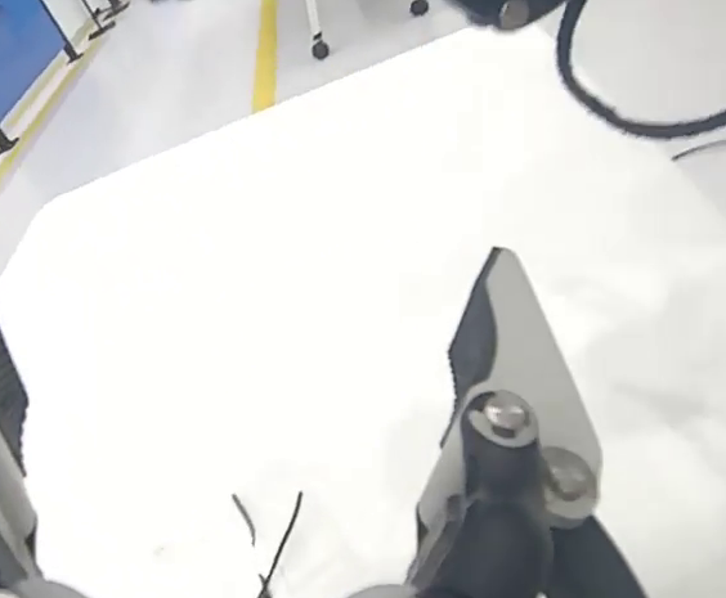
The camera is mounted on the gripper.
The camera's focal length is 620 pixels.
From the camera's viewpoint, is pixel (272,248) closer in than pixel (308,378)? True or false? False.
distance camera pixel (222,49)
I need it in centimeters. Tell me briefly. The estimated depth of pixel (222,49) from the camera is 282.6cm.
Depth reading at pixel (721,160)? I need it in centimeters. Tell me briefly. Measured from the camera, pixel (721,160) is 137.8cm away.
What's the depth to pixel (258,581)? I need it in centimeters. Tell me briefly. The picture puts pixel (258,581) at a depth of 29.6cm.
